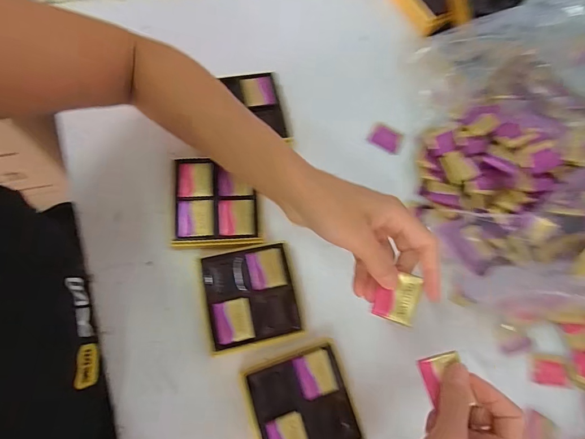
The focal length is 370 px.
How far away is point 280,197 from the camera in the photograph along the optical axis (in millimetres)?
298

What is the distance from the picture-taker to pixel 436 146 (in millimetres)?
452

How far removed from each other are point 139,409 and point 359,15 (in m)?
0.565

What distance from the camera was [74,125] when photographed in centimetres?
41.7

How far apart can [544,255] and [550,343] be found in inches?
3.92

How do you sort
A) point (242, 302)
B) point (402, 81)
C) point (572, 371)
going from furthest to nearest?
point (402, 81) → point (572, 371) → point (242, 302)

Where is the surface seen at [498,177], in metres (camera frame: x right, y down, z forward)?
(0.244, -0.049, 0.433)

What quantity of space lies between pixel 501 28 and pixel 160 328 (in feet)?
1.660

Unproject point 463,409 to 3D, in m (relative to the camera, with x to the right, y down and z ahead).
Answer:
(0.120, 0.133, 0.256)

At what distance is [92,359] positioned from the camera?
30.7 cm

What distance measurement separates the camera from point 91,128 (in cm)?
42.0

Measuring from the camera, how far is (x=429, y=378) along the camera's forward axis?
0.964 ft

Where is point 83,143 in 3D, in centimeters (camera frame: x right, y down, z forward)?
(-24.0, -8.6, 41.9)

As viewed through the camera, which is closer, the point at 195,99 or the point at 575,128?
the point at 195,99

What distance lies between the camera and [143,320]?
1.225 ft

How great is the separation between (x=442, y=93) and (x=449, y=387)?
0.361 metres

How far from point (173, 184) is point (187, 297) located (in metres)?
0.124

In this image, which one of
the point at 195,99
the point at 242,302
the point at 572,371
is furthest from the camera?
the point at 572,371

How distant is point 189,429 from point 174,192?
23.7cm

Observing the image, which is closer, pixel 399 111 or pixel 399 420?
pixel 399 420

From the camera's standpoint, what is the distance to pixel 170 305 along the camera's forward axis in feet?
1.243

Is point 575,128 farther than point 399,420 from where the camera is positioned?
Yes

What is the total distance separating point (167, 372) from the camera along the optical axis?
0.360m
